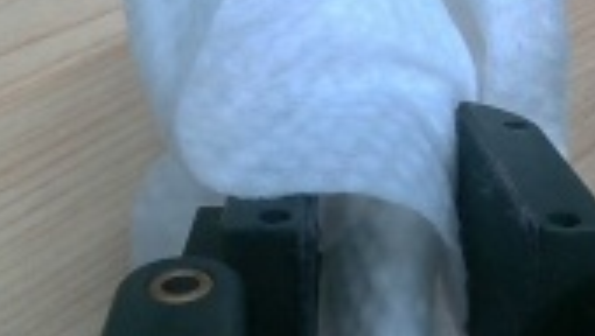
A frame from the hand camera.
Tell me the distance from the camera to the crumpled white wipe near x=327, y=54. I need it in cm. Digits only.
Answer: 8.8
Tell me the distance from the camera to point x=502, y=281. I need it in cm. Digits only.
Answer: 7.7
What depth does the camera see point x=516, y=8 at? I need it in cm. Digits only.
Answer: 10.6
